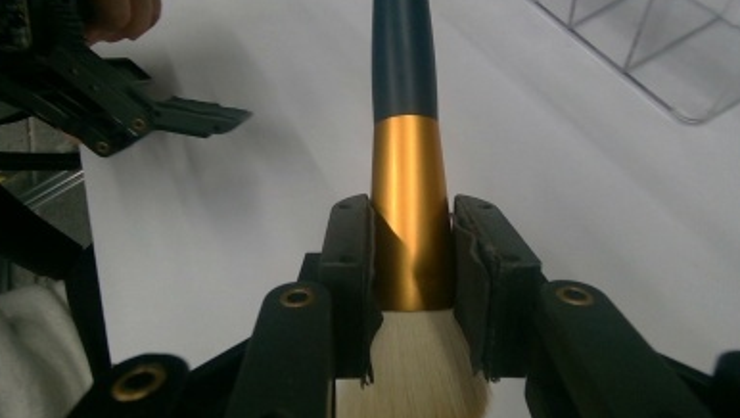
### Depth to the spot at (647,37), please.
19.8 centimetres.

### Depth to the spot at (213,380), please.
6.3 centimetres.

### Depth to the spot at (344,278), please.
7.4 centimetres.

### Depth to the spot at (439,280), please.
9.2 centimetres.

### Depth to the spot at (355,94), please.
24.5 centimetres.

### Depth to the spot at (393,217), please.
9.7 centimetres.

